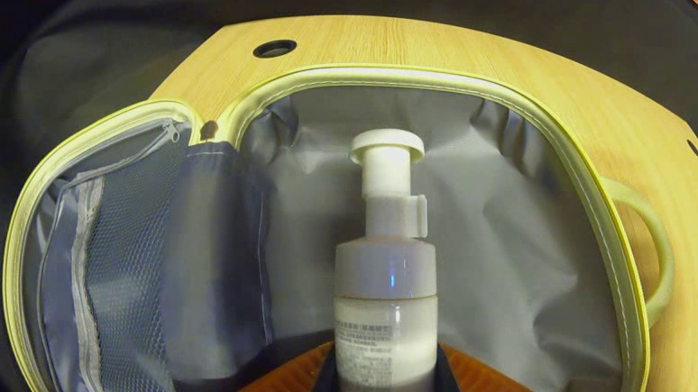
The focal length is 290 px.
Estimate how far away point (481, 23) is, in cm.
33.4
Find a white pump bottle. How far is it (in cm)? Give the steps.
Location: (386, 261)
Endpoints: (335, 298), (436, 298)
Apparent size = 436 − 335 = 101 px
Real size ≈ 4.0 cm
Distance from the camera = focal length × real size ÷ apparent size = 290 × 4.0 ÷ 101 = 11.5 cm
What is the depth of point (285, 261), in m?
0.17
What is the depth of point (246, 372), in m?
0.10
